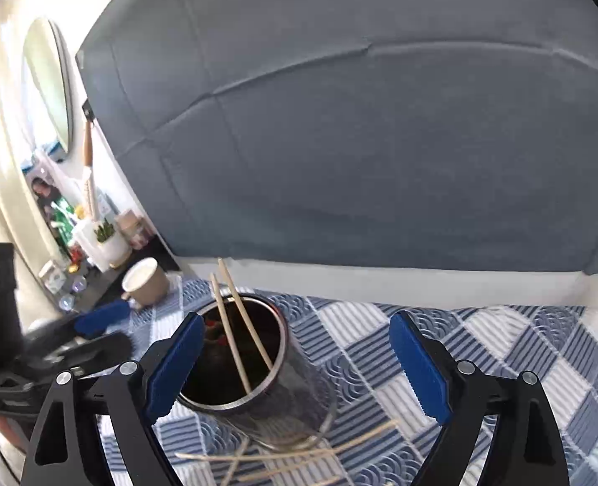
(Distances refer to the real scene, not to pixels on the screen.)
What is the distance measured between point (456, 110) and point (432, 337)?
10.40 inches

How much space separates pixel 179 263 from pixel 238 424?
588 millimetres

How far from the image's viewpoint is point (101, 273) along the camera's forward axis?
1.819ft

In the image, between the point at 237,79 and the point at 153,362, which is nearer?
the point at 153,362

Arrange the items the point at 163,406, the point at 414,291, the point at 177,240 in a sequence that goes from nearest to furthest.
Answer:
the point at 163,406 < the point at 414,291 < the point at 177,240

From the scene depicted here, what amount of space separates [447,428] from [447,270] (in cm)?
34.5

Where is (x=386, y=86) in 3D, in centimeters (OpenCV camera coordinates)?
(9.0, -15.9, 21.6)

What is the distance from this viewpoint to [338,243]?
1.275 ft

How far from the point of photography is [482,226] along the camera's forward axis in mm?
269

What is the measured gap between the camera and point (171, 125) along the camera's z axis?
0.350 metres

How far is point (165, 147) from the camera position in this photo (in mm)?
390

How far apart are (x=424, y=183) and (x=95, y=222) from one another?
660mm

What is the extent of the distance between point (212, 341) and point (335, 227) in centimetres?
23.4

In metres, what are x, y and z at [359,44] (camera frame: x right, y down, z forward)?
(0.062, -0.197, 0.195)

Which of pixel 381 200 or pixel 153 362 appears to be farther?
pixel 381 200

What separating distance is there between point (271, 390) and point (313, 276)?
30.0cm

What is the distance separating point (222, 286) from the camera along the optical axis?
48.1 cm

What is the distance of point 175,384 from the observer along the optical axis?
0.075 metres

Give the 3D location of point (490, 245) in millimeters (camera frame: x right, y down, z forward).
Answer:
(260, 2, 278)

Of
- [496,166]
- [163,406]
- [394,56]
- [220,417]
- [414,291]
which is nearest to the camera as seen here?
[163,406]

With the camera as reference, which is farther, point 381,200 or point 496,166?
point 381,200

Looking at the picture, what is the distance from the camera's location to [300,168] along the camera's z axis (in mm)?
324

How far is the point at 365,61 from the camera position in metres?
0.206
